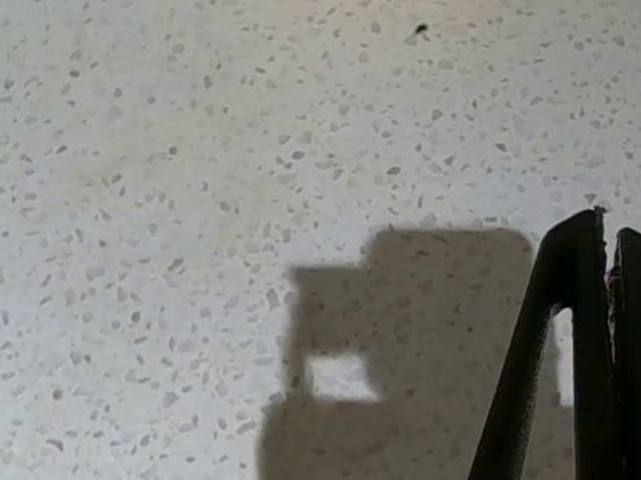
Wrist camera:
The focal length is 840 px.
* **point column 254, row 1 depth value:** 0.300 m
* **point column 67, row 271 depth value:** 0.275 m
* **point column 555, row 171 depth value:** 0.259 m
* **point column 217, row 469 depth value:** 0.247 m
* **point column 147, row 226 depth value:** 0.276 m
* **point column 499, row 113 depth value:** 0.269 m
